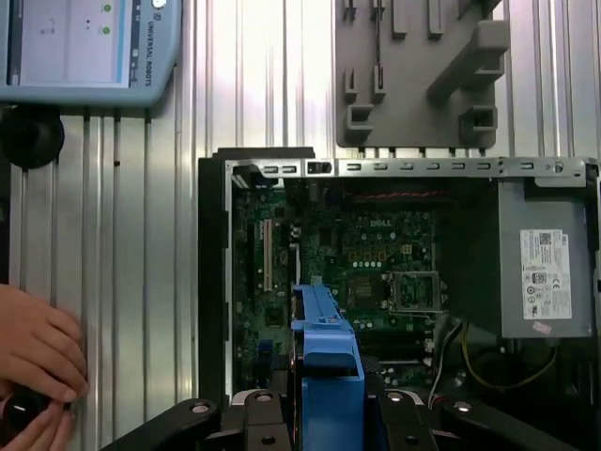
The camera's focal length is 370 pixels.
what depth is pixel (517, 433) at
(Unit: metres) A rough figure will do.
Depth: 0.10 metres.
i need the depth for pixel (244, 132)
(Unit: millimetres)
Pixel (244, 132) sits about 487 millimetres away.
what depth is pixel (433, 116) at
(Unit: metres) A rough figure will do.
Roughly 0.48 metres from the viewpoint.
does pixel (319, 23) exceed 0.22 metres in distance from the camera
yes
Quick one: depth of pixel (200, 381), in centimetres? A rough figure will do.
Around 30 centimetres.
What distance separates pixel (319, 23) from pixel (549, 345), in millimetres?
Best guess: 477 millimetres.
